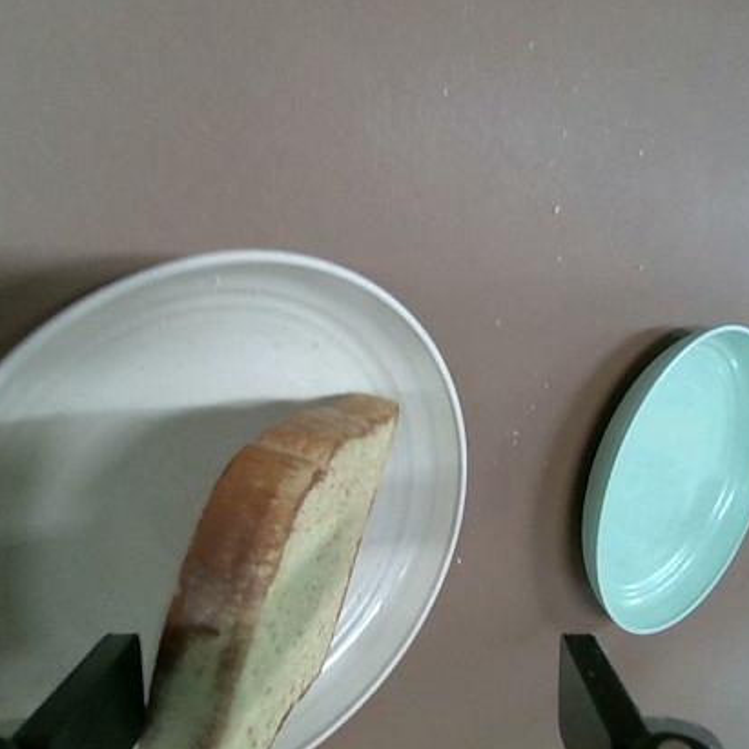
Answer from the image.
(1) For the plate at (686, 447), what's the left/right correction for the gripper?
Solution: Around 0.202 m right.
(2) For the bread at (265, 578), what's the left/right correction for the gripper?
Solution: Around 0.017 m left.
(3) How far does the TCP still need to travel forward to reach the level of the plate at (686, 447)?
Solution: Around 0.306 m forward.
